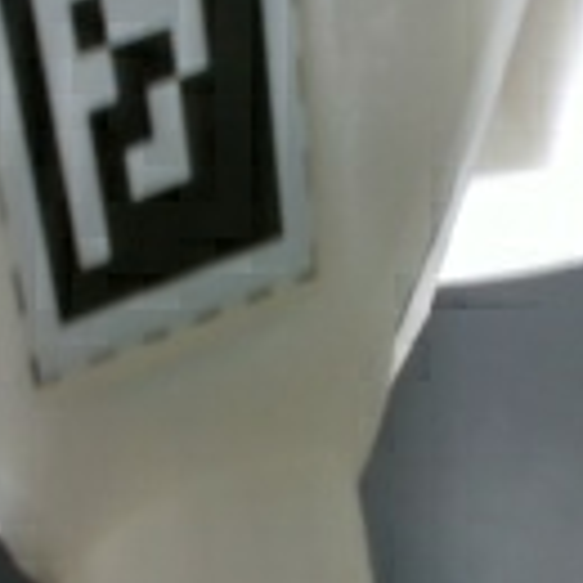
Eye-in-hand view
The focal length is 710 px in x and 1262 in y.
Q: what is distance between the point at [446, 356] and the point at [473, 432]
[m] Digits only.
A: 0.03
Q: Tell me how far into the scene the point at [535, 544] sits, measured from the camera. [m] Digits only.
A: 0.29
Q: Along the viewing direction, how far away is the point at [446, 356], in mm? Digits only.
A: 225
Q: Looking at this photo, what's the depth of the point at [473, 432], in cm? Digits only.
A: 25
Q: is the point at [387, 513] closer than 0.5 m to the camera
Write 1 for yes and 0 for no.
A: 1
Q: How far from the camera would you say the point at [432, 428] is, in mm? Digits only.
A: 244
